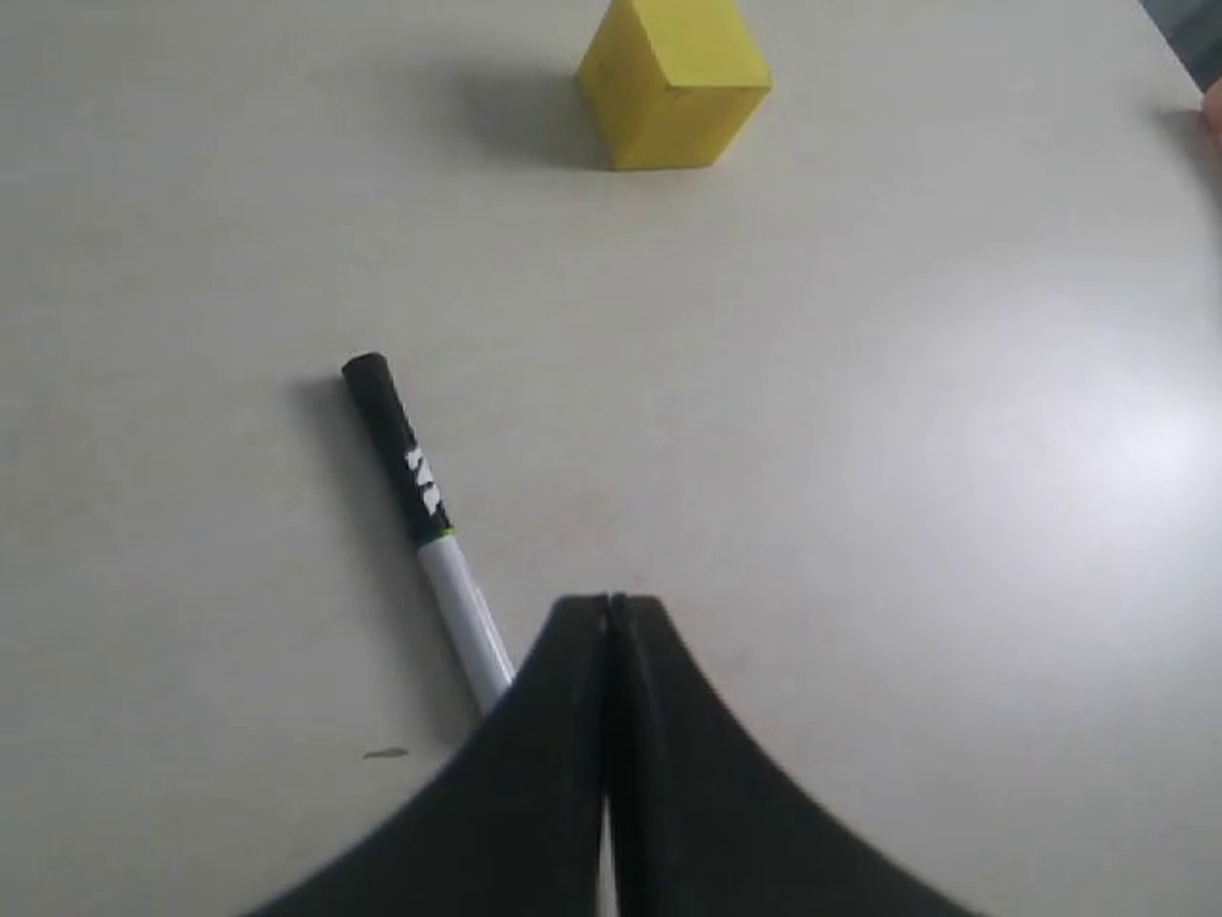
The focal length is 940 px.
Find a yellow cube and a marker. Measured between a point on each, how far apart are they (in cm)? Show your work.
Yellow cube: at (671, 83), depth ≈ 41.5 cm
Marker: at (424, 530), depth ≈ 33.4 cm
Offset in the image plane ≈ 20.9 cm
Depth offset = 41.5 − 33.4 = 8.1 cm
Total distance = √(offset in the image plane² + depth offset²) = √(20.9² + 8.1²) = 22.4 cm
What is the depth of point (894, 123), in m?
0.559
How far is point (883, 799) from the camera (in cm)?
36.4
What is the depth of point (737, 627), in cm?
37.3
